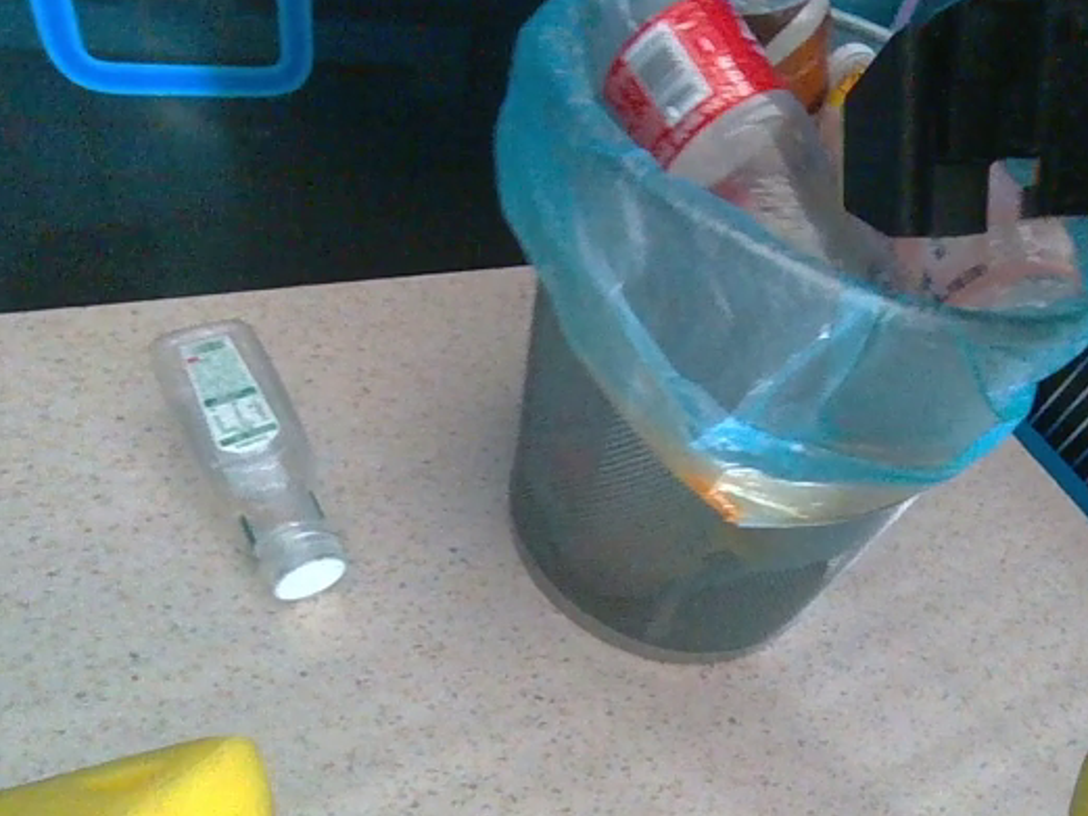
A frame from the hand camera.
Operator: Discarding the one that sits higher in the picture, which of the white-capped bottle located at 222,385 or the red label located at 694,61 is kept?
Robot: the white-capped bottle
Operator: Someone behind the camera has a finger on the white-capped bottle located at 222,385. Should I tell them to slide it right or left to reach the red label located at 694,61?
Robot: right
Operator: If the red label located at 694,61 is ranked as less distant from the camera than the white-capped bottle located at 222,385, is that ranking wrong or correct?
Robot: correct
Operator: Is the white-capped bottle located at 222,385's center x pixel coordinate greater than the red label located at 694,61's?
Robot: no
